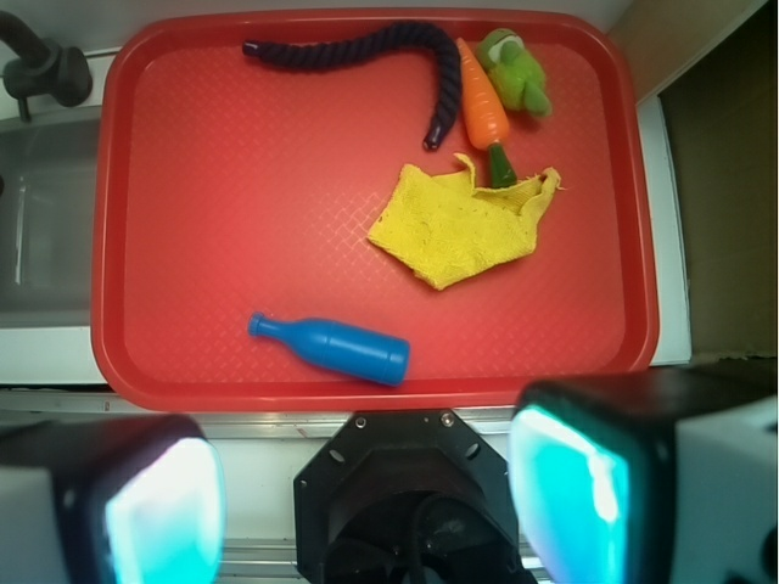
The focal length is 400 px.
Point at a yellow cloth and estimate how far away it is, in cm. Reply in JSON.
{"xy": [464, 225], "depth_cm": 26.7}
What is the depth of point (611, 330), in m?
0.29
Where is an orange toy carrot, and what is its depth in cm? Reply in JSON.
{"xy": [481, 106], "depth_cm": 28.2}
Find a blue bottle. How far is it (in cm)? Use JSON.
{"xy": [332, 348], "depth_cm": 26.6}
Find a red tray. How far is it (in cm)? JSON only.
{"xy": [245, 220], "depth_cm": 29.3}
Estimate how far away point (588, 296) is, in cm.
29.4
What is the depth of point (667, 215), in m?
0.30
